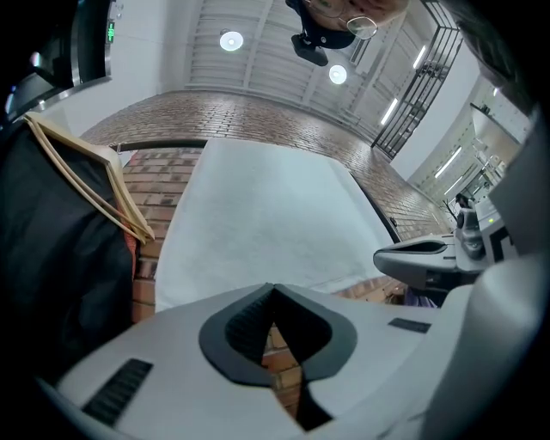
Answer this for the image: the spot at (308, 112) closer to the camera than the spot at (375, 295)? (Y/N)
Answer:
N.
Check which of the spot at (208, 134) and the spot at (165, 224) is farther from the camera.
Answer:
The spot at (208, 134).
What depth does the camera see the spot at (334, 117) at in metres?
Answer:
3.52 m.
